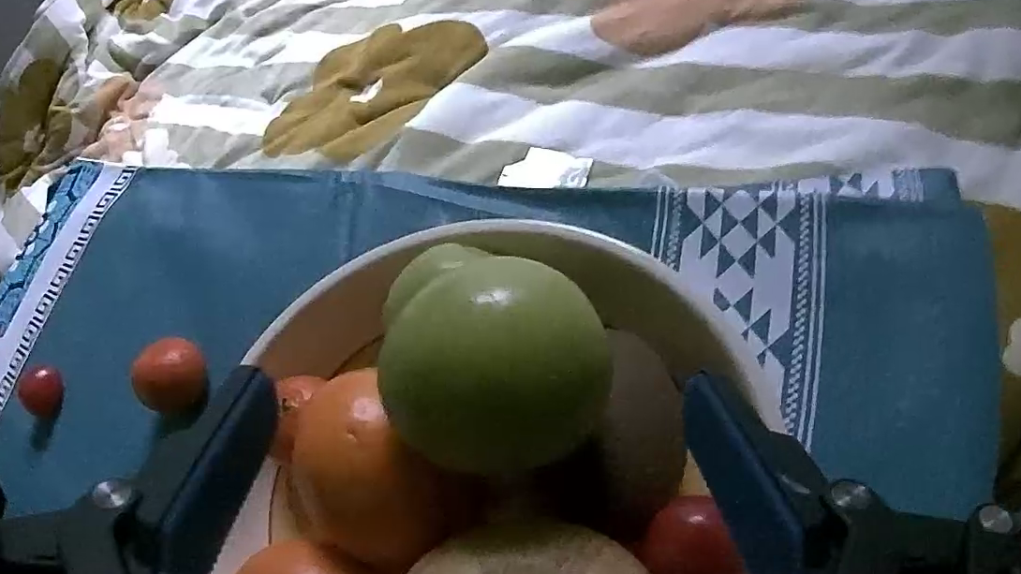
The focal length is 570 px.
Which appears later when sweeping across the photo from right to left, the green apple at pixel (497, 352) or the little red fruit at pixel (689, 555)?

The green apple

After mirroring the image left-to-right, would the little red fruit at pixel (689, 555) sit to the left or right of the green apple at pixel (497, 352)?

Left

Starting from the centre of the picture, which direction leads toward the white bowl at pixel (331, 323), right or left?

Left

